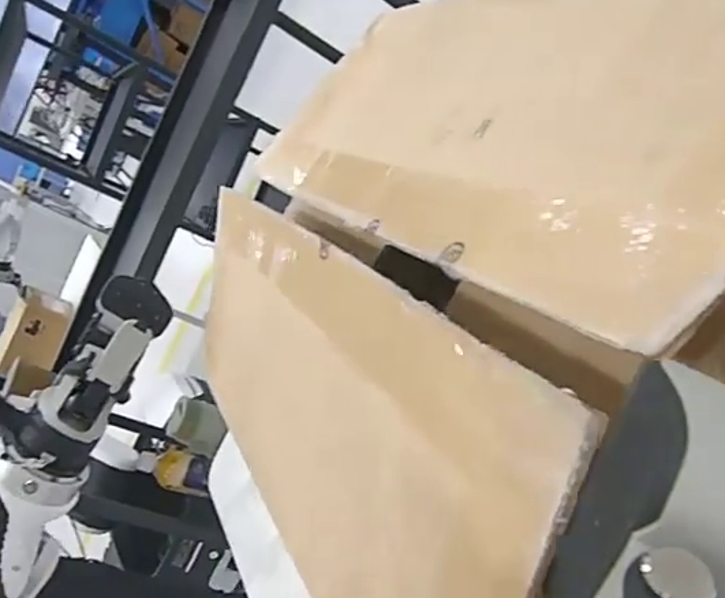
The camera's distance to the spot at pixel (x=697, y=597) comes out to 70 mm.
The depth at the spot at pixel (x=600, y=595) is 77 mm.
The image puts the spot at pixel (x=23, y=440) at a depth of 465 mm.
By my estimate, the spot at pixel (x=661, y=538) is 77 mm from the camera.
